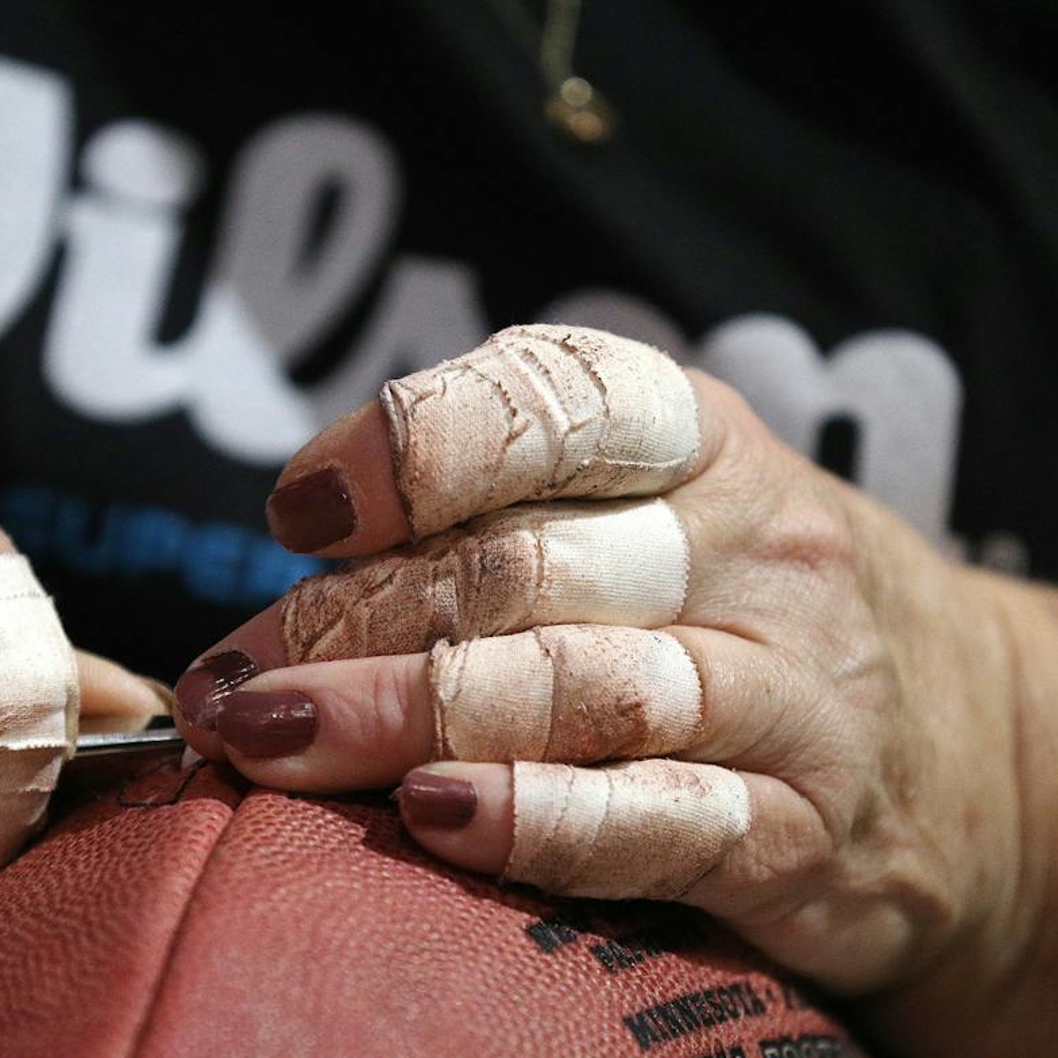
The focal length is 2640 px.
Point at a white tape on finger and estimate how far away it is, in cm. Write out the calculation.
Location: (497, 583)
Edges: (281, 621), (684, 548)
Apparent size = √((684 − 281)² + (621 − 548)²) = 410 px
Physical size ≈ 6.6 cm
Depth = focal length × physical size ÷ apparent size = 2640 × 6.6 ÷ 410 = 42.5 cm
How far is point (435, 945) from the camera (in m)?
0.393
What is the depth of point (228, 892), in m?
0.392
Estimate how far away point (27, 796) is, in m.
0.442
